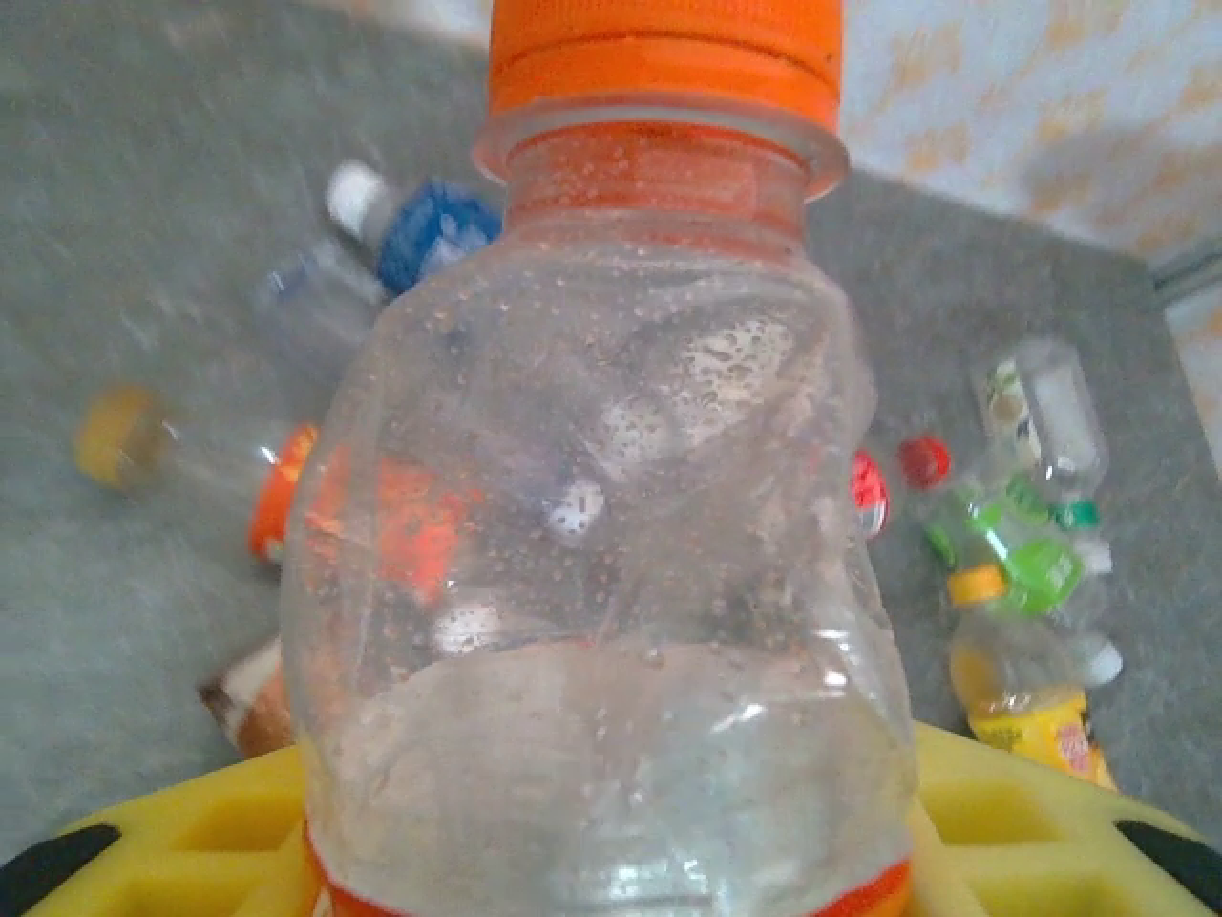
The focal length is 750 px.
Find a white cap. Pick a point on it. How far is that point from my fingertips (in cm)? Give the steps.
Where the fingertips would meet: pixel (611, 738), depth ≈ 9.4 cm
White cap: pixel (358, 186), depth ≈ 36.9 cm
Forward = object depth - fingertip depth = 36.9 - 9.4 = 27.5 cm
Right of the fingertips ≈ -12.2 cm
Down from the fingertips ≈ -17.0 cm
Straight-line distance = √(forward² + right² + down²) = √(27.5² + (-12.2)² + (-17.0)²) = 34.6 cm
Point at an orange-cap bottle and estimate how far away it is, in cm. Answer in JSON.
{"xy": [634, 705], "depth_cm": 5.9}
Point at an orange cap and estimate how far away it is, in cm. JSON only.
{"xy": [766, 67], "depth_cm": 7.9}
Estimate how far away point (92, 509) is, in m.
0.309
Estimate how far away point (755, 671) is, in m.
0.061
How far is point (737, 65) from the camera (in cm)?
7.9
